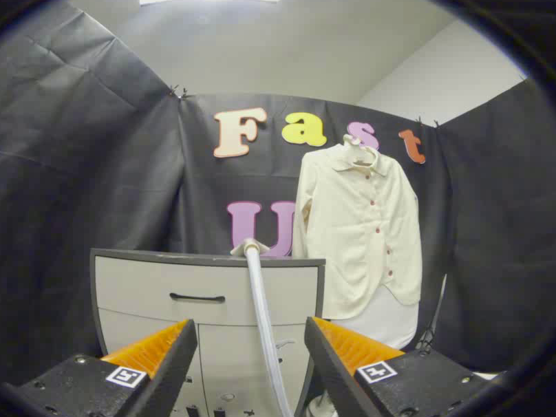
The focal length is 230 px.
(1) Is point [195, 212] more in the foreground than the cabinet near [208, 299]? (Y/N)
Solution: N.
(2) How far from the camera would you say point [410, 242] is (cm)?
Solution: It's about 64.3 centimetres away.
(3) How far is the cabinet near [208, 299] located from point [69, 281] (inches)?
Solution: Around 17.1 inches, point to point.
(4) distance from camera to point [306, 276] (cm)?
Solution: 43.2 centimetres or so.
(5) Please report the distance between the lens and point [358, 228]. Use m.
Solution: I'd estimate 0.631 metres.
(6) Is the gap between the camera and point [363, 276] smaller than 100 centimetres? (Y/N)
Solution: Y.
